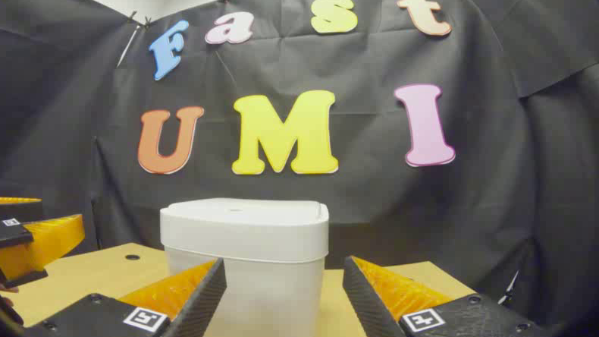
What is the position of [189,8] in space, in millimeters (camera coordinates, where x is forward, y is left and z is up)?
(934, 592, 980)

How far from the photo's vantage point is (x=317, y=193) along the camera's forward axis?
2.443 ft

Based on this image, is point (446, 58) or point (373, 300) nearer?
point (373, 300)

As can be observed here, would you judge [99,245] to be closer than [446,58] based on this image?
No

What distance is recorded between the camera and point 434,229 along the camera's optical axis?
2.190 ft

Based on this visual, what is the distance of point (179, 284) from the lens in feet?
0.339

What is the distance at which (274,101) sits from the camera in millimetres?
792

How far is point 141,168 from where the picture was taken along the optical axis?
2.775 feet

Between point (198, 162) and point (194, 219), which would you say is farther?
point (198, 162)

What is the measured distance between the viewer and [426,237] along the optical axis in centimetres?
67.6

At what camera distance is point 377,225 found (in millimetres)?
699

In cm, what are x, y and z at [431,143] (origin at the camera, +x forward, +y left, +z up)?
(65.6, -40.5, 8.3)

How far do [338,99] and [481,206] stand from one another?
633mm

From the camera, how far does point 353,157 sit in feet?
2.392

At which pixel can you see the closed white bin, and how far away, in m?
[247,277], 0.232 m

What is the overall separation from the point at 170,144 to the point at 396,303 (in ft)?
3.124

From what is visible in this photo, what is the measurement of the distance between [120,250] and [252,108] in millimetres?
798

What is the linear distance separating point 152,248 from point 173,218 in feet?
2.482
